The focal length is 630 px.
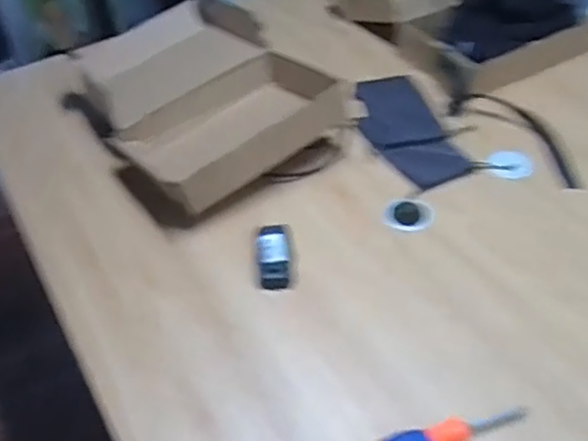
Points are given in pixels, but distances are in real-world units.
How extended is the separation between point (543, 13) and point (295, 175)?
1.986 ft

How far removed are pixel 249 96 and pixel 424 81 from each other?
33.9cm

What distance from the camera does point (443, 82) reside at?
1.18 meters

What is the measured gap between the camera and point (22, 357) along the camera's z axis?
1659 millimetres

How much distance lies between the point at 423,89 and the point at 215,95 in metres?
0.38

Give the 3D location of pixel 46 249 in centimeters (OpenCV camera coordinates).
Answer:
(-36.3, 4.2, 89.7)

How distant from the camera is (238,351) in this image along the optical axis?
2.556 ft

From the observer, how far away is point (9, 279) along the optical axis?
182.3 cm

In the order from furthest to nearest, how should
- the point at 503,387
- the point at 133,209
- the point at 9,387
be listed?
1. the point at 9,387
2. the point at 133,209
3. the point at 503,387

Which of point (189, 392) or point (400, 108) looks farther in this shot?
point (400, 108)

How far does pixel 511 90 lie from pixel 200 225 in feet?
2.11

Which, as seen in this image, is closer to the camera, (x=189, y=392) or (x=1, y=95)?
(x=189, y=392)

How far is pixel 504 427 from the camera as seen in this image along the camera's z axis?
0.68 metres

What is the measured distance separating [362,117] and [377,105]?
0.183ft

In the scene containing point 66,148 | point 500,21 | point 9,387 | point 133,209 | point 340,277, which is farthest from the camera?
point 9,387

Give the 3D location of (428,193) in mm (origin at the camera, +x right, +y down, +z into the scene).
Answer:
(203, -41, 970)

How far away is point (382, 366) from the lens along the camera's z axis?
29.18 inches

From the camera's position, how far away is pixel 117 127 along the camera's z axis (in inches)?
41.39

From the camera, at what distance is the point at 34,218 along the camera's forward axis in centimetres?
95.1

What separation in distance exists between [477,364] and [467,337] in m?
0.04

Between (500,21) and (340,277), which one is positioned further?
(500,21)

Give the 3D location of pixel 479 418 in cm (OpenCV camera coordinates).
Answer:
(20.1, 21.5, 69.1)

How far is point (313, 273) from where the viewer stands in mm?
860
